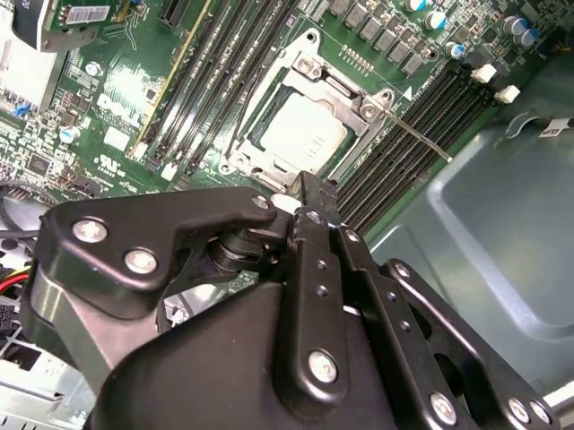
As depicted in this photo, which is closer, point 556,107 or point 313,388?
point 313,388

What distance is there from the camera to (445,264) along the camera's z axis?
196 mm

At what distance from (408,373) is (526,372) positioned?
0.314 feet

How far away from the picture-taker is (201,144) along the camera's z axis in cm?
22.2

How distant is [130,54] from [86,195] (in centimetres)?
10.3

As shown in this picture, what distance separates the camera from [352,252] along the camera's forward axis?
0.115 m

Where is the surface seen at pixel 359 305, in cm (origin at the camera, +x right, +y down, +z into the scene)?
(2.0, 2.5, 9.7)

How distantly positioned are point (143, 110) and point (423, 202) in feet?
0.617

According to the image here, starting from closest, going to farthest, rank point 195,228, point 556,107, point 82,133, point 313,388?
point 313,388, point 195,228, point 556,107, point 82,133

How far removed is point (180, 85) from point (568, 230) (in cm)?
20.4

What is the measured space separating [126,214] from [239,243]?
0.130ft

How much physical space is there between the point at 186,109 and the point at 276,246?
131 millimetres

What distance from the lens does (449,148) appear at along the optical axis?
0.226 metres

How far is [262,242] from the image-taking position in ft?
0.370

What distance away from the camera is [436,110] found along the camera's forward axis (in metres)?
0.211

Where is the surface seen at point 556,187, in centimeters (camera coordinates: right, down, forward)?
(12.7, -1.2, 16.5)

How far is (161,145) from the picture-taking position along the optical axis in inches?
8.55

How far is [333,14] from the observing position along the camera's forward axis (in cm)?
18.8

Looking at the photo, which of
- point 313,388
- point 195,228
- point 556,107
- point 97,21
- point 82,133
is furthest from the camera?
point 82,133

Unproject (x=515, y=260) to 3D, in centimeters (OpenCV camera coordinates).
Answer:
(10.7, 2.2, 16.4)

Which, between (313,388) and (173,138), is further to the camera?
(173,138)

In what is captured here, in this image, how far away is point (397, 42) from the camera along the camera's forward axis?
19.1 centimetres

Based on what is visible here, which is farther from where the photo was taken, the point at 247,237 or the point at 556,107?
the point at 556,107
